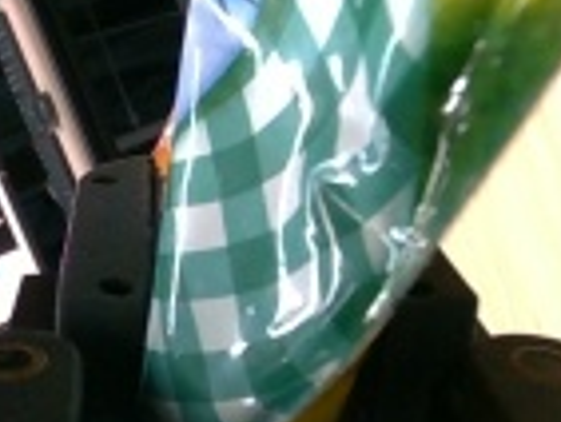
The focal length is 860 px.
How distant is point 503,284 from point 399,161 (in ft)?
1.61

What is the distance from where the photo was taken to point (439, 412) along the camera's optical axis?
0.279 ft

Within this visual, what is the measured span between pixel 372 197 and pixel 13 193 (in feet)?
5.22

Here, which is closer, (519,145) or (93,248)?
(93,248)

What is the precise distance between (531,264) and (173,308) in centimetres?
45.0

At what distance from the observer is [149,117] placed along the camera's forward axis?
167.9 cm

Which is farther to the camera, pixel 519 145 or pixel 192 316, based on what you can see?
pixel 519 145

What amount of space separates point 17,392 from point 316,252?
27 mm

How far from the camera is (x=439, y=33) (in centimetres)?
5.9

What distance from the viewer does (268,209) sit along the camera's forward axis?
0.07 m

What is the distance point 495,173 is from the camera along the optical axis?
49.8 cm

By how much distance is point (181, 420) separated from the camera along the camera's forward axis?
0.253 ft

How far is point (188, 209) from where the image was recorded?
0.248 ft

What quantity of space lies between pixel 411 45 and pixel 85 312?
0.135ft

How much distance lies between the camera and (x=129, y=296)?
0.08 meters

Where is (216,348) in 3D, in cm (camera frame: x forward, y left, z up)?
(7.4, 0.6, -1.2)

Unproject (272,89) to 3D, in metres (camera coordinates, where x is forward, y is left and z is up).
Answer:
(0.069, 0.001, 0.010)

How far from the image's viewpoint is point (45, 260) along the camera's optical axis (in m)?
1.60

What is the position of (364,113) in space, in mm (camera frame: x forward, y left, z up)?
(64, -6, 7)

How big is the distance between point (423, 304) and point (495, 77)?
28mm
